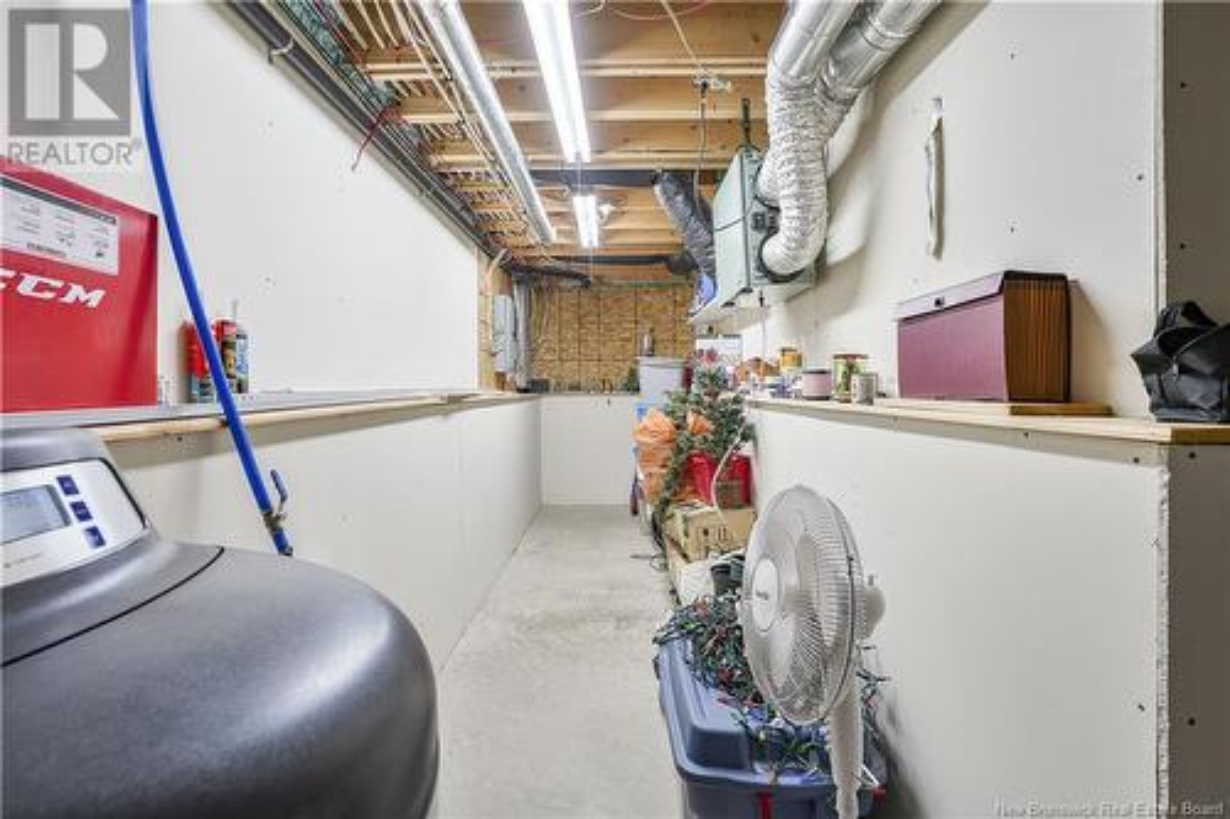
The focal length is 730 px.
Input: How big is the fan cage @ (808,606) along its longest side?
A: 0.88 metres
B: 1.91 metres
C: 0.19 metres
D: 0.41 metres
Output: D
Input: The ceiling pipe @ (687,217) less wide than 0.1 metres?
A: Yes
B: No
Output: B
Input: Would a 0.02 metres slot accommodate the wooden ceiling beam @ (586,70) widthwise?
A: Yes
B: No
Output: B
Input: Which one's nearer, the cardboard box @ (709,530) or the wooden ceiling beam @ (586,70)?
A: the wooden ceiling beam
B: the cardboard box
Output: A
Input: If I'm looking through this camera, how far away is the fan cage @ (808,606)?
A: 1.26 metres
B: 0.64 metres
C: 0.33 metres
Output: A
